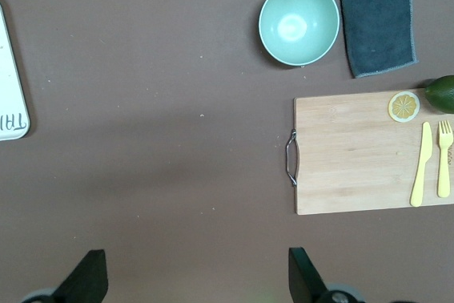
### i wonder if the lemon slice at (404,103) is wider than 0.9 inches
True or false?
true

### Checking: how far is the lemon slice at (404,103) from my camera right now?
22.8 inches

